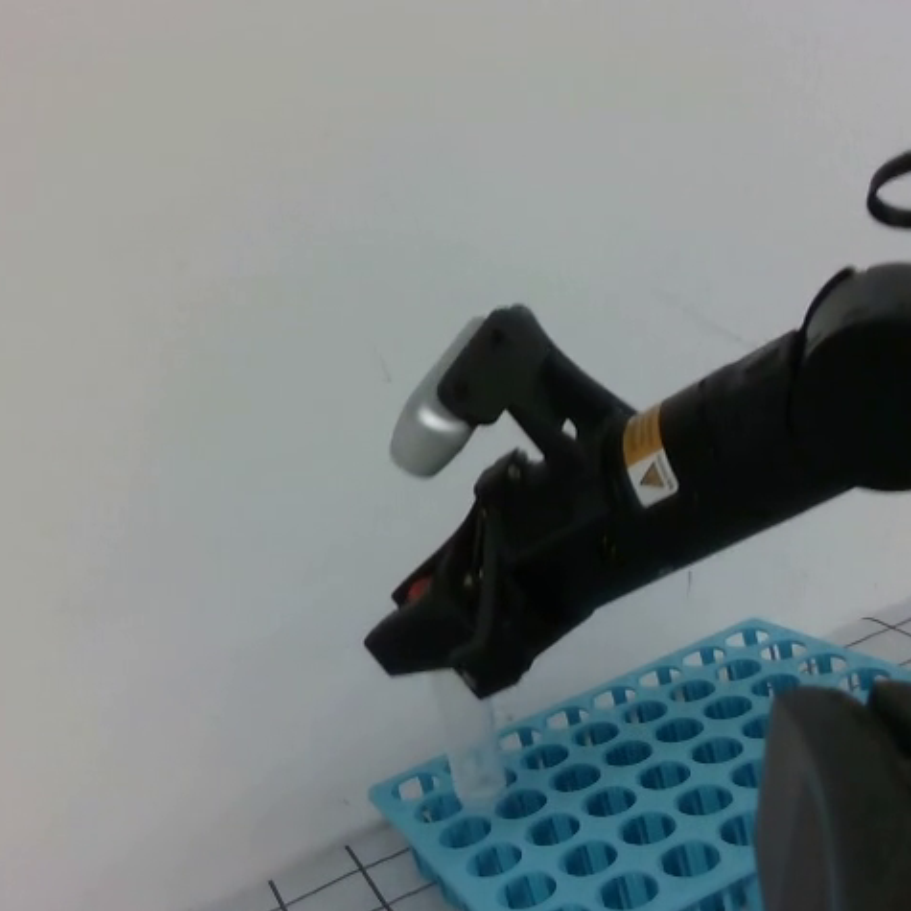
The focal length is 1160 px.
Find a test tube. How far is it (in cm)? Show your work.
Pixel: (470, 733)
Endpoints: (446, 742), (494, 731)
Span in pixels = sqrt((494 - 446)**2 + (742 - 731)**2) = 49 px
Real span ~ 2.6 cm
Distance from the camera = focal length * real span / span in pixels = 1160 * 2.6 / 49 = 61.6 cm
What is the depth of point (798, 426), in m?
0.383
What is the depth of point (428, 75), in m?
0.639
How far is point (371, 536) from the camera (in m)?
0.674
